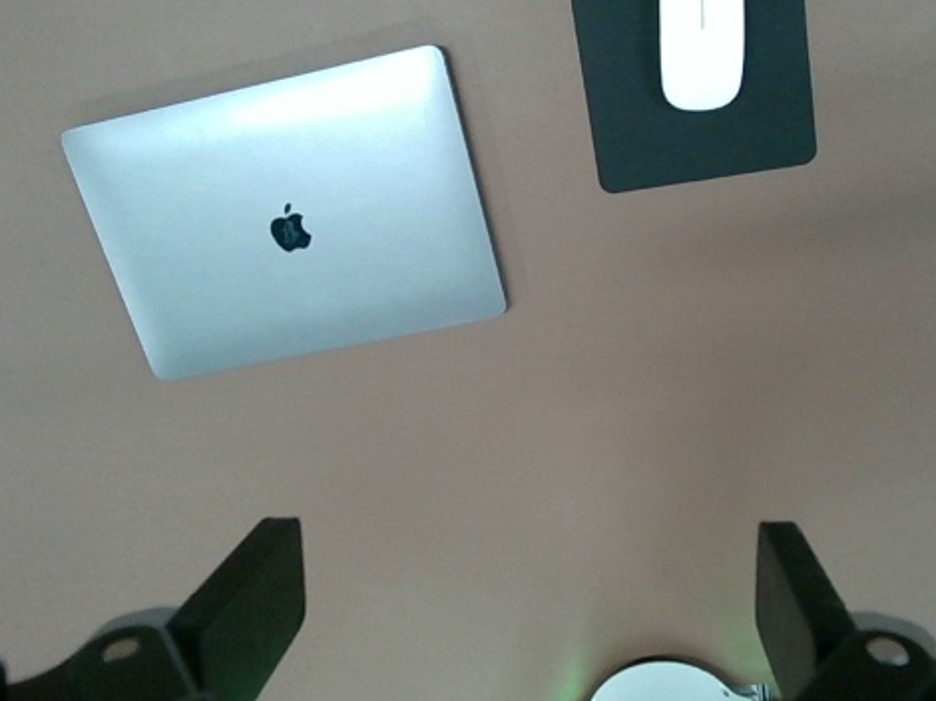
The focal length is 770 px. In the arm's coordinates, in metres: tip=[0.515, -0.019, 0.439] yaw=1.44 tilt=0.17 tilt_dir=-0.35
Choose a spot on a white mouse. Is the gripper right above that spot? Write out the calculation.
White mouse: at (702, 26)
Spot straight below the gripper: (584, 205)
Error right in the image ~ 0.085 m
Error up in the image ~ 0.128 m
Image right, in the arm's axes = (cos(yaw), sin(yaw)) = (cos(1.44), sin(1.44)) = (0.130, 0.991)
Image up, in the arm's axes = (-sin(yaw), cos(yaw)) = (-0.991, 0.130)
Move = error right * image right + error up * image up = 0.085 * (0.130, 0.991) + 0.128 * (-0.991, 0.130) = (-0.116, 0.101) m
New position = tip + move = (0.515, -0.019) + (-0.116, 0.101) = (0.399, 0.082) m
Distance to move = sqrt((-0.116)**2 + 0.101**2) = 0.154 m
Lined up (within 0.02 m)? 0.154 >= 0.02, so no
